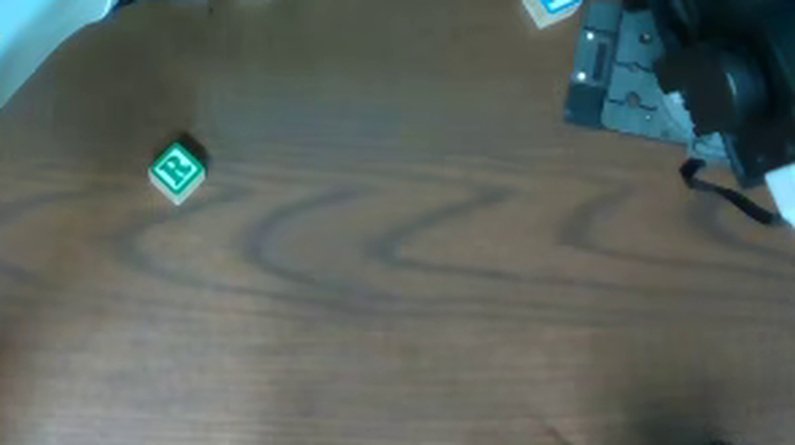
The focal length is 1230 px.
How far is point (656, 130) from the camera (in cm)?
60.6
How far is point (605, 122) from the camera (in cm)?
61.4
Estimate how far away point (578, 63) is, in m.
0.64
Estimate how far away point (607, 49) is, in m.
0.64
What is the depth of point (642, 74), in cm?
61.0
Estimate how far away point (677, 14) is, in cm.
50.5
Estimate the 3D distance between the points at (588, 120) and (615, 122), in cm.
3.0
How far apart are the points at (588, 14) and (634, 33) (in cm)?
3.3
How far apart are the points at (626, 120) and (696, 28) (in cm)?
13.8
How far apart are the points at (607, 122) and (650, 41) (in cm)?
4.5
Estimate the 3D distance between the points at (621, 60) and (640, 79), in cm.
1.3
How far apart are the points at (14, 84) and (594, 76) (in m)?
0.29
